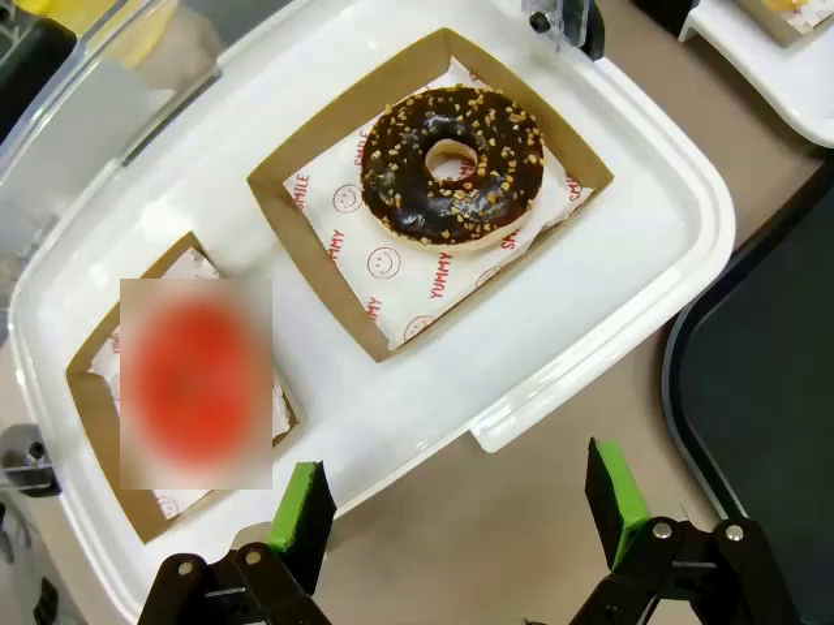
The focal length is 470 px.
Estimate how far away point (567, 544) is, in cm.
21.7
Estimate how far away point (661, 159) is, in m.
0.21
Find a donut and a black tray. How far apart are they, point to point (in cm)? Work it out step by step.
Donut: at (467, 214), depth: about 21.2 cm
Black tray: at (748, 361), depth: about 20.9 cm
Offset across the image: about 17.0 cm
Depth offset = 21.2 - 20.9 = 0.3 cm
Total distance = sqrt(offset across the image^2 + depth offset^2) = sqrt(17.0^2 + 0.3^2) = 17.0 cm
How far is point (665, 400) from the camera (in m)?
0.21
